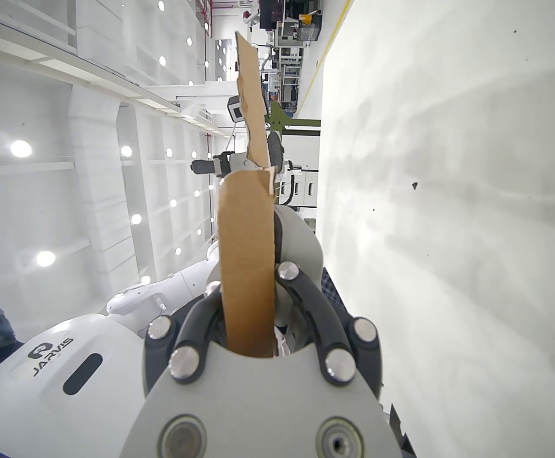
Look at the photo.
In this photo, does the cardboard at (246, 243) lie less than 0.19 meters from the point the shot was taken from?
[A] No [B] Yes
[B]

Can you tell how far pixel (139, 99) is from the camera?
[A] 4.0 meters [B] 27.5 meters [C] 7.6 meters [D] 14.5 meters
[A]

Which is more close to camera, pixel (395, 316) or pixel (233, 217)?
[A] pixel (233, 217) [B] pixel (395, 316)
[A]

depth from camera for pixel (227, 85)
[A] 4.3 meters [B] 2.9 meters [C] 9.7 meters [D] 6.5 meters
[A]

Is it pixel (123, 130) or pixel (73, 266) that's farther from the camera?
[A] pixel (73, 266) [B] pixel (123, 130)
[B]

